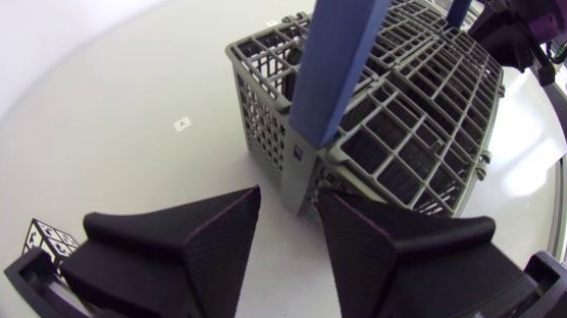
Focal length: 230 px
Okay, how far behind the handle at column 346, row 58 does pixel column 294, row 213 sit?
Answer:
119 millimeters
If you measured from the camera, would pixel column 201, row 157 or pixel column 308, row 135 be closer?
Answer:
Pixel column 308, row 135
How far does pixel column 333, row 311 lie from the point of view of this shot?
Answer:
156 millimeters
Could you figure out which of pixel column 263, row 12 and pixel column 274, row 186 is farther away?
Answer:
Pixel column 263, row 12
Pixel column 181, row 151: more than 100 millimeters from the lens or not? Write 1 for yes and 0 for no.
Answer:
1
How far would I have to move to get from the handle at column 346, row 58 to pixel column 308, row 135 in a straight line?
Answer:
43 millimeters
